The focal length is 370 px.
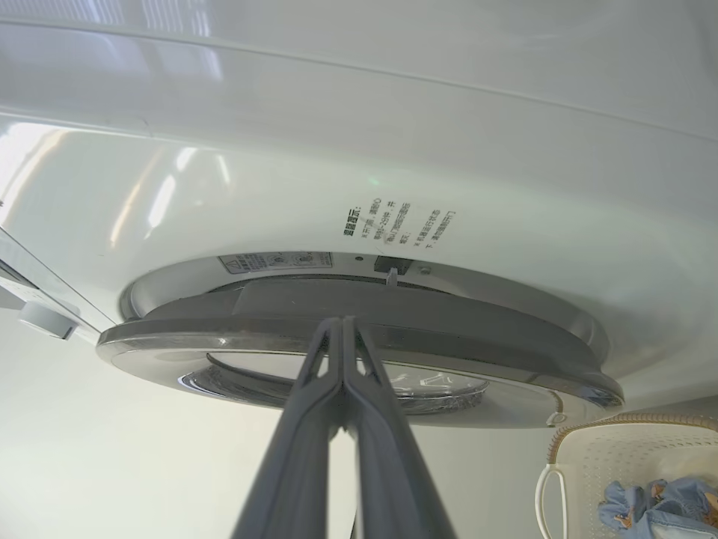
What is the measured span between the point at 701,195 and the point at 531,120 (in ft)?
0.229

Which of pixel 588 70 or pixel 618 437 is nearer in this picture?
pixel 588 70

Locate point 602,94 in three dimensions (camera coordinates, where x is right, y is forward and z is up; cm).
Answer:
(9.6, 15.0, 6.9)

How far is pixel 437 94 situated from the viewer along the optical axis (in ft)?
0.452

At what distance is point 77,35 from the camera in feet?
0.412

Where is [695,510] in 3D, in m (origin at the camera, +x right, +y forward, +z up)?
(0.334, 0.372, -0.239)

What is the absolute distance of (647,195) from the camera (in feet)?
0.456

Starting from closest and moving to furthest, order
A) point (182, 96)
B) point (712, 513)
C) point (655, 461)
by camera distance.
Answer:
point (182, 96)
point (712, 513)
point (655, 461)

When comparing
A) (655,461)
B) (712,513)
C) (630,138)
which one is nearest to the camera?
(630,138)

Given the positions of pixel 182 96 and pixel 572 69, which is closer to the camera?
pixel 182 96

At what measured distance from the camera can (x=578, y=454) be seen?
521 millimetres

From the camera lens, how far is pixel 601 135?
0.469ft

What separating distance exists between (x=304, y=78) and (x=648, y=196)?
13.1 cm

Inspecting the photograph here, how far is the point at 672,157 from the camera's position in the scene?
5.74 inches

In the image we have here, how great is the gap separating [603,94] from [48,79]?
8.25 inches

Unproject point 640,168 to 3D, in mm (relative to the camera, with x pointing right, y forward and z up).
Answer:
(104, 142, 37)

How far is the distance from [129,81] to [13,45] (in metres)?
0.051

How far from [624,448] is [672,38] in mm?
523

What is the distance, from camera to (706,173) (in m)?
0.146

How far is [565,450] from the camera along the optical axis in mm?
525

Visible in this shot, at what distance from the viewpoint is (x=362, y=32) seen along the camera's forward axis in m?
0.143

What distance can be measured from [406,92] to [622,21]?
0.385ft
